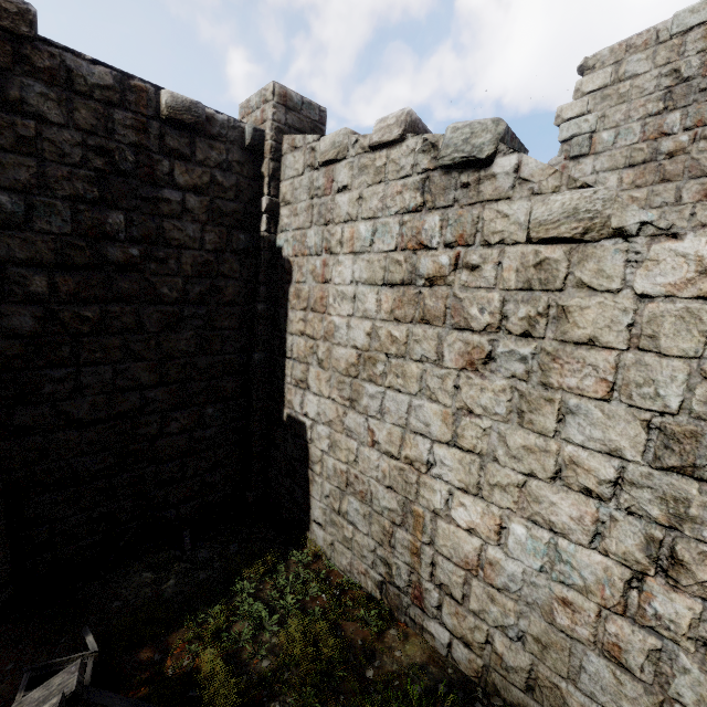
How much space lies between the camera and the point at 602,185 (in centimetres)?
726

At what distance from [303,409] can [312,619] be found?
310 centimetres

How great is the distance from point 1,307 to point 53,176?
6.24 ft

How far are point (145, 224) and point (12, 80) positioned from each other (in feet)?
6.76

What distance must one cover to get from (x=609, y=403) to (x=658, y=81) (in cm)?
718

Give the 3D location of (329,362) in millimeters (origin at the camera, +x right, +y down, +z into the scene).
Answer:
(-395, 156, 5875)

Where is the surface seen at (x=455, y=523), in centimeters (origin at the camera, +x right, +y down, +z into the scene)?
(125, 207, 431)

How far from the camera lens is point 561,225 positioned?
3.36m

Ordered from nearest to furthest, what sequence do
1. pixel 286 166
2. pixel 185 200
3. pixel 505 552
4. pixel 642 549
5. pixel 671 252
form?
pixel 671 252 → pixel 642 549 → pixel 505 552 → pixel 185 200 → pixel 286 166

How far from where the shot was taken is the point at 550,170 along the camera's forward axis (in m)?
3.45

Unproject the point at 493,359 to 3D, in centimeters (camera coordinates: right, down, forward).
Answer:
(155, 7, 391)

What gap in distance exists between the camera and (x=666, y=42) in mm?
6391

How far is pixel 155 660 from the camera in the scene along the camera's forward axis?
434cm

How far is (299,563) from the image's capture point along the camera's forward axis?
20.0ft

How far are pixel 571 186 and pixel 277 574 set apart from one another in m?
6.63

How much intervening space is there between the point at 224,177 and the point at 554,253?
18.4ft

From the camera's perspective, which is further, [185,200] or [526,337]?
[185,200]

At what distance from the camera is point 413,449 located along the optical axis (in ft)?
15.4

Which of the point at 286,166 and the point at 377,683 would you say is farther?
the point at 286,166

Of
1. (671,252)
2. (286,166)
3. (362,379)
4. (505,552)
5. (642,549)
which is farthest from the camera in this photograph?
(286,166)

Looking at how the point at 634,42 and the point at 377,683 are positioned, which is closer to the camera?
the point at 377,683

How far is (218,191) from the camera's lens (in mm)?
6320

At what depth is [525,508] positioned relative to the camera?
3734mm
